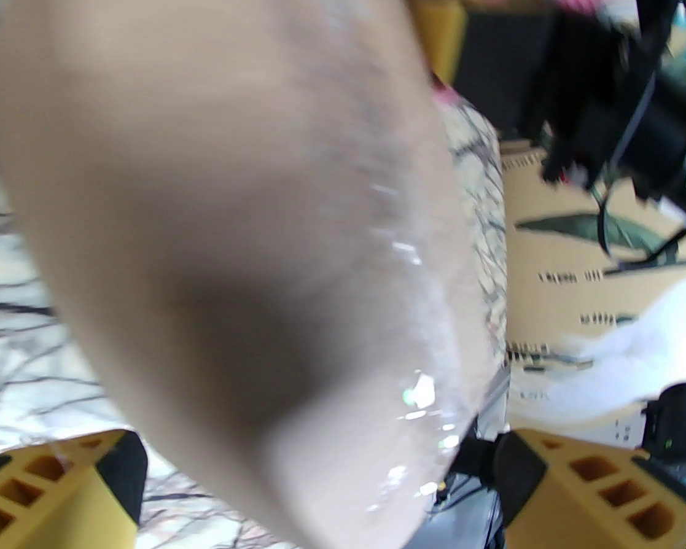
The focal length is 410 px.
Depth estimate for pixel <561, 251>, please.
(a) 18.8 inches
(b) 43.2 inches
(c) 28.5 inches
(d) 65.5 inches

(c) 28.5 inches

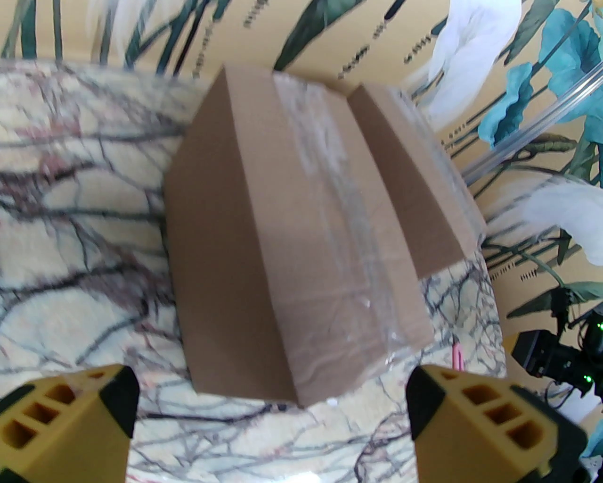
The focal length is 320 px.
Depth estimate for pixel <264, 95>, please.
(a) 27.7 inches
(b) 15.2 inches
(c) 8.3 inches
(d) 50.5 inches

(c) 8.3 inches

